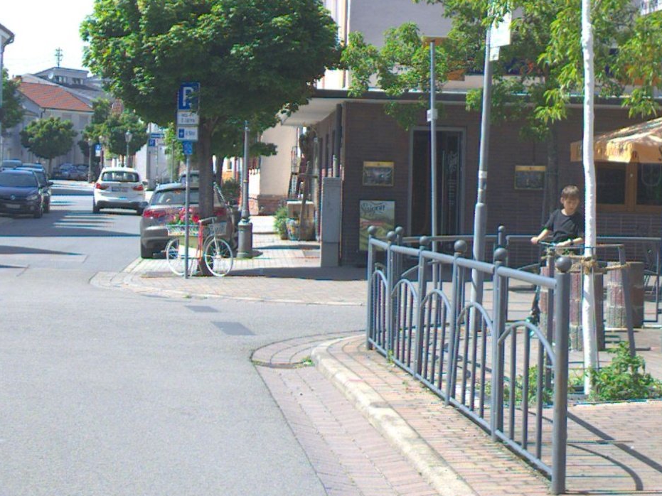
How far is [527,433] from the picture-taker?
13443 millimetres

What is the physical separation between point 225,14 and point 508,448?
2513 cm

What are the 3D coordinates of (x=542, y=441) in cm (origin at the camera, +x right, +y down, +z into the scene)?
(112, 102, 1302)

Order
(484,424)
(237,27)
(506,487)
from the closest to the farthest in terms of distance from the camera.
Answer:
(506,487), (484,424), (237,27)

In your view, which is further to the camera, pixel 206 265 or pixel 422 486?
pixel 206 265

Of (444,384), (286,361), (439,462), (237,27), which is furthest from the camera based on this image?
(237,27)

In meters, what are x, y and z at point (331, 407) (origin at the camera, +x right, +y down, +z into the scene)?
(0.00, 1.06, 16.33)

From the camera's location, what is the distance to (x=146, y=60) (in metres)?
38.2

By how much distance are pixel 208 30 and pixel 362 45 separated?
2.97m

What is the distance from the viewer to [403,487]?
11.7 metres

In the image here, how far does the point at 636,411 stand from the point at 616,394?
2.69 ft

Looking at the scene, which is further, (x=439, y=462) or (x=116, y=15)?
(x=116, y=15)

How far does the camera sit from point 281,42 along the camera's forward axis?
3702cm

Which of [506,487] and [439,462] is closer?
[506,487]

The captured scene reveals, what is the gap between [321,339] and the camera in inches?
913

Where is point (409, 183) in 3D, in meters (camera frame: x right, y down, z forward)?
(1.29, -1.06, 40.44)

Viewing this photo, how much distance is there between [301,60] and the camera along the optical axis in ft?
122

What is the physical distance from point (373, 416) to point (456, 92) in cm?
2061

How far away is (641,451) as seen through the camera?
1251cm

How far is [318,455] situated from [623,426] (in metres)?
1.98

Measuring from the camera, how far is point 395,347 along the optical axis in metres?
21.3

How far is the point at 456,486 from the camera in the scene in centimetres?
1131

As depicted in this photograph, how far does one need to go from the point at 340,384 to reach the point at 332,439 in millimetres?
4562
